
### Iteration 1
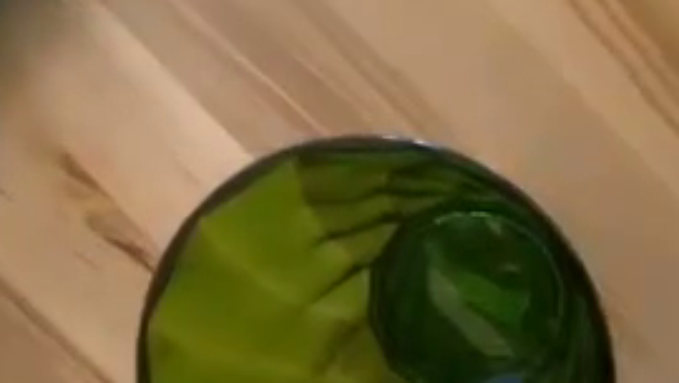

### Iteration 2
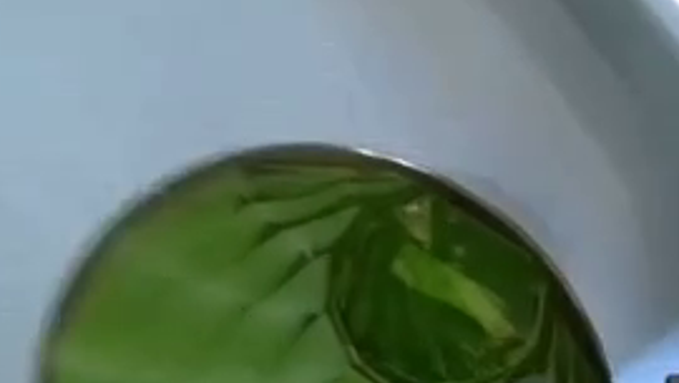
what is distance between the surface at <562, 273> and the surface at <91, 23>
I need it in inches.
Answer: Around 5.9 inches.
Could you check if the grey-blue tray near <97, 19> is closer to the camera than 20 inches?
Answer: Yep.
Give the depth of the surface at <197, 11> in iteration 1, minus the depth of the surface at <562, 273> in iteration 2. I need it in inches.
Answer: 2.5 inches.
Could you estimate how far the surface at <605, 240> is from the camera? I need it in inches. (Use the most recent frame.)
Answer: Around 8.6 inches.
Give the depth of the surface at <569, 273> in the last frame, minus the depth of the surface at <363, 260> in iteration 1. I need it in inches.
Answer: -1.4 inches.
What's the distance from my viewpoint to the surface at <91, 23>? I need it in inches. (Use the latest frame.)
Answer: Around 10.1 inches.
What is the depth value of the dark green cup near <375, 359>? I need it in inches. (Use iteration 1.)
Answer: Around 10.2 inches.
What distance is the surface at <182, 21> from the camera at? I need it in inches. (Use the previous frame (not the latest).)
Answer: Around 11.3 inches.
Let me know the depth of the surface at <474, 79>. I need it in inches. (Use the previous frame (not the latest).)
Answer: Around 10.1 inches.
